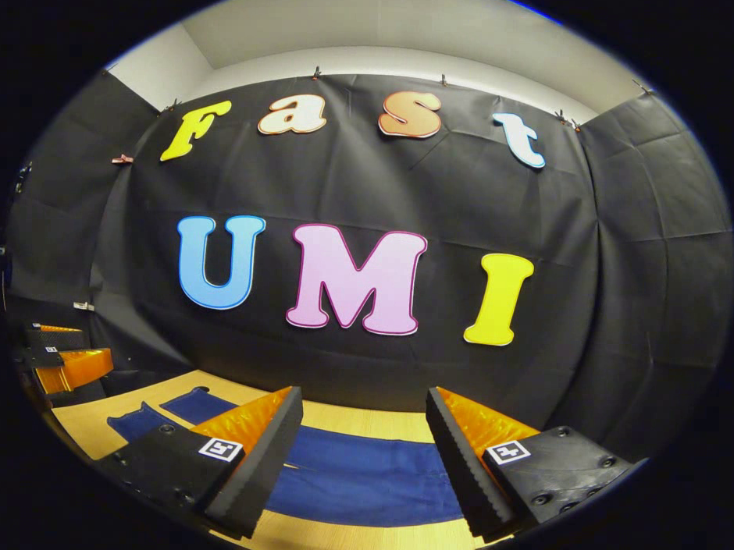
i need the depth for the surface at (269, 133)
25.3 inches
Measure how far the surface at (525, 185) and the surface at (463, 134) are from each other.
10.0 inches
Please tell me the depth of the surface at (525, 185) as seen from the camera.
23.4 inches
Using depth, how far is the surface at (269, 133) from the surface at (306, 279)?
22.1 inches
